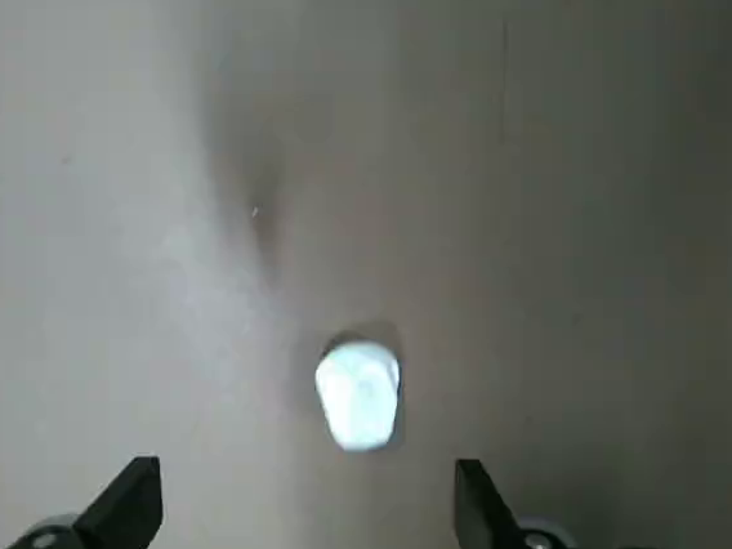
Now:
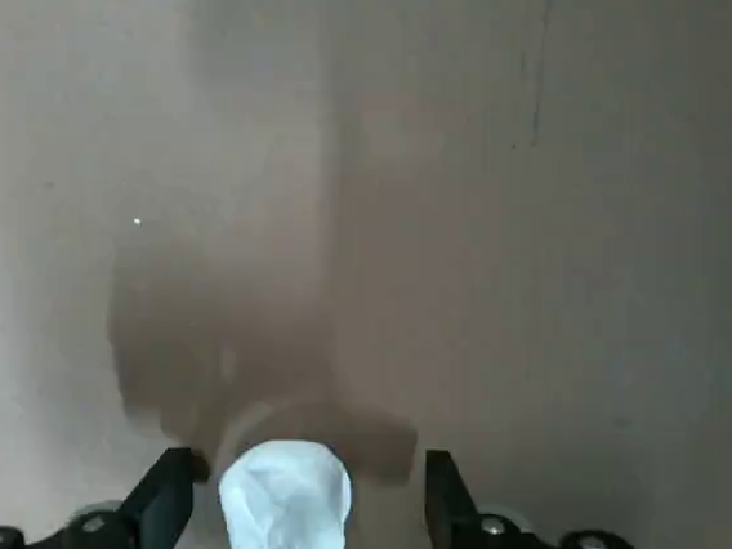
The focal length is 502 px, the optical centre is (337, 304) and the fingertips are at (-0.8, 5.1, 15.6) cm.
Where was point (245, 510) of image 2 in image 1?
[334, 388]
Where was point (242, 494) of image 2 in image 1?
[332, 377]
